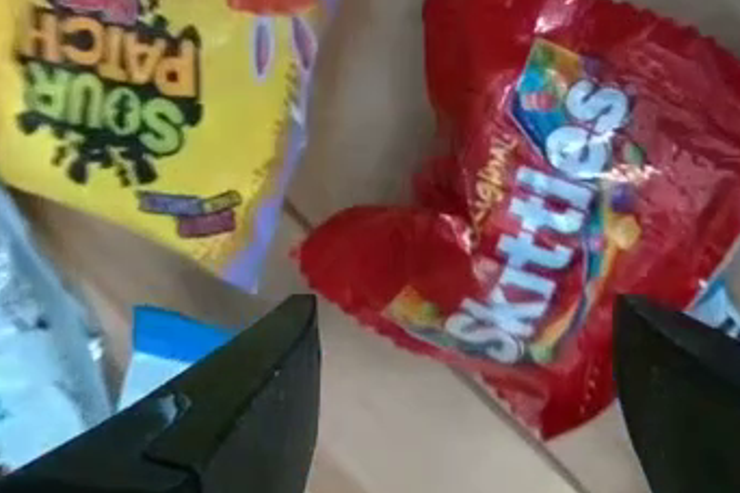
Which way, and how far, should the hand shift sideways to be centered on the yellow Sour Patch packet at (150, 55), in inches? left by 2.3 inches
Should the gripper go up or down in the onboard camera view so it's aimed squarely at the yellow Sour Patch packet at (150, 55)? up
